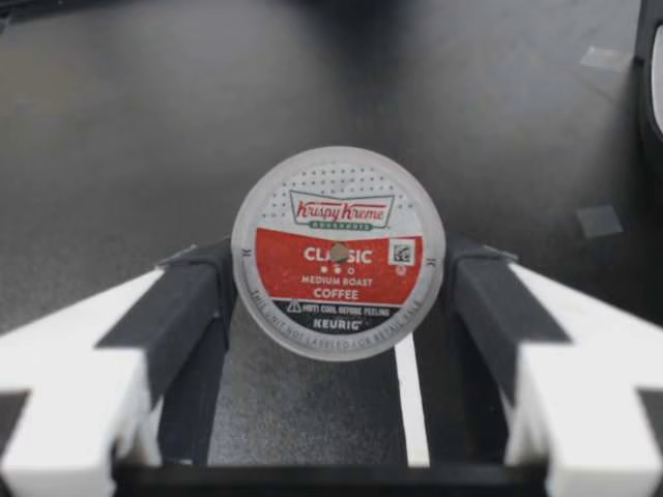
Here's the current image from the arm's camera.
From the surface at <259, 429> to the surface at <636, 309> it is 18.2 centimeters.
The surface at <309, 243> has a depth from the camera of 11.7 centimeters.
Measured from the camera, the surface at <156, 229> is 38.4 centimeters away.
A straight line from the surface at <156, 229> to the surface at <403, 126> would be 16.0 centimeters long.
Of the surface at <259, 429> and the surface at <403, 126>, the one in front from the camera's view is the surface at <259, 429>.
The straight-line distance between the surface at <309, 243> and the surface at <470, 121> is 30.5 centimeters.
